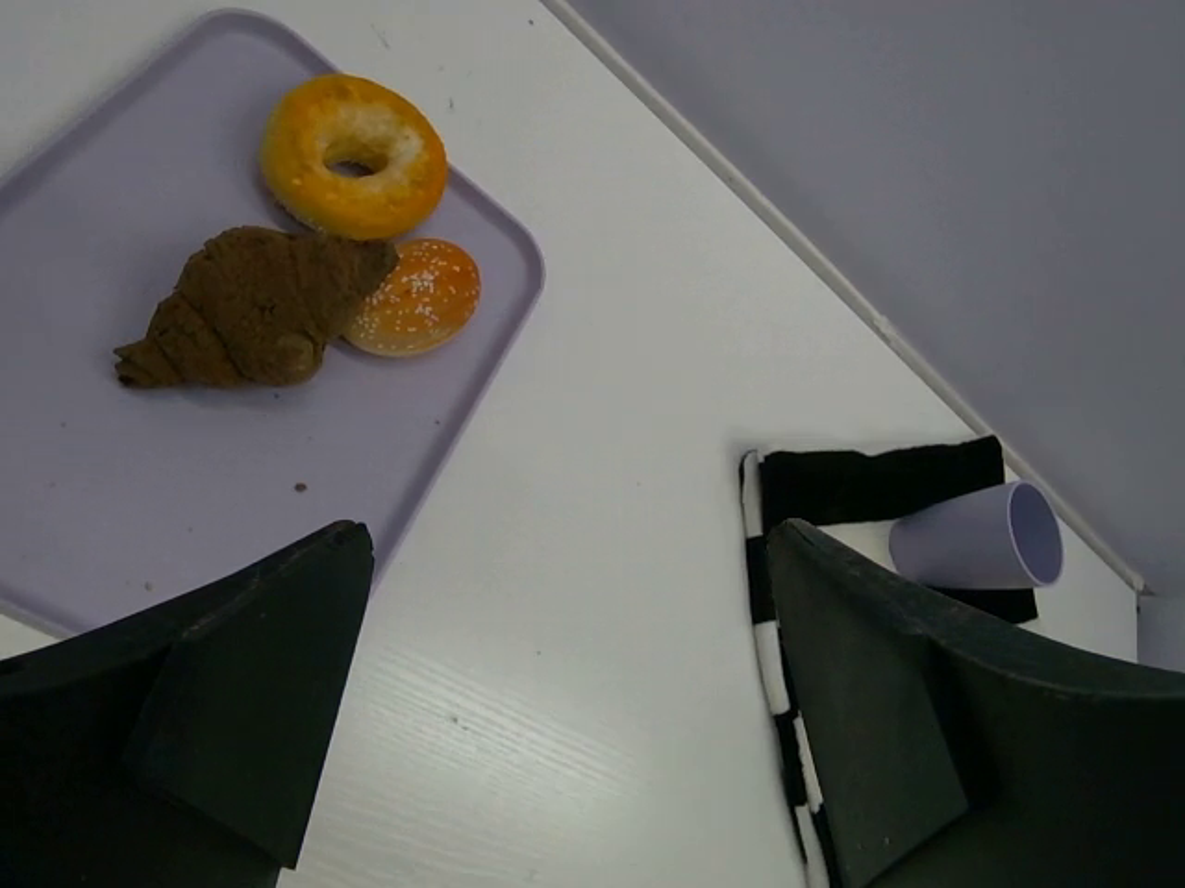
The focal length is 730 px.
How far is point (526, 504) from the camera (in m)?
0.409
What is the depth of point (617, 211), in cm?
50.8
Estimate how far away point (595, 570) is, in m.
0.425
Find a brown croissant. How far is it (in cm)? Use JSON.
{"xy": [261, 296], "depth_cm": 30.3}
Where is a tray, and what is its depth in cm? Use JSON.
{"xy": [141, 498], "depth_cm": 30.0}
